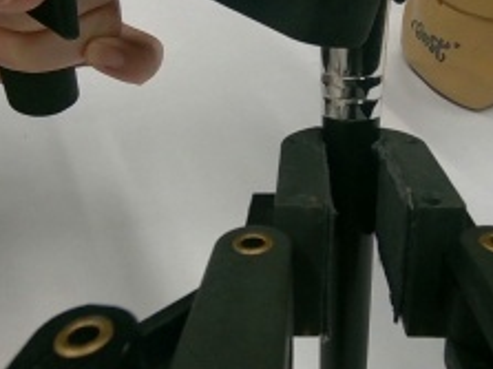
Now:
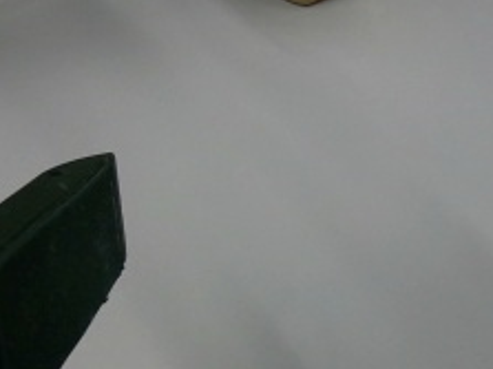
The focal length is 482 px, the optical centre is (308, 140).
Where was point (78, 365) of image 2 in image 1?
out of view
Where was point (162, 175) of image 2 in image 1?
hidden
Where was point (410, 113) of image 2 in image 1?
out of view
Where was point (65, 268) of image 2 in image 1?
on the gripper
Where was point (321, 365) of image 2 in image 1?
out of view
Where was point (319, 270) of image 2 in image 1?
out of view
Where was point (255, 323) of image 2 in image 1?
out of view
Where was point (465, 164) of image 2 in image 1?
out of view
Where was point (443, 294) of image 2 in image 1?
out of view
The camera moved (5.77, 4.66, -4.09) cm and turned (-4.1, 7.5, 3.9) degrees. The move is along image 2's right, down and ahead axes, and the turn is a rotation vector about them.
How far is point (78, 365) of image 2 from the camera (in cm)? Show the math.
Match in image 1: out of view, so can't triangulate
Depth by eye ≈ 16.8 cm
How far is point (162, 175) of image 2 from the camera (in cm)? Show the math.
Match in image 1: hidden, so can't triangulate
Depth by eye ≈ 22.4 cm
